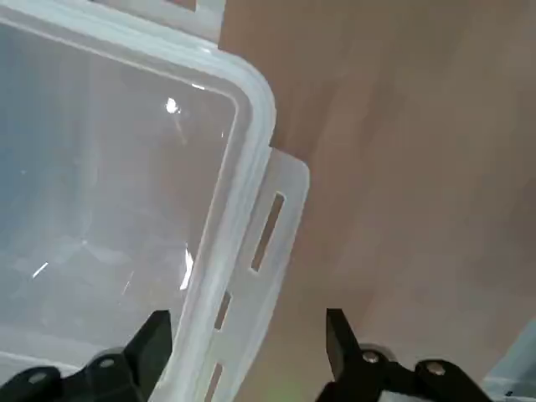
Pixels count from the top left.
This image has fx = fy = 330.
offset to the lid at [135, 140], gripper frame (cm): 9.3 to the left, then 9.1 up, then 9.9 forward
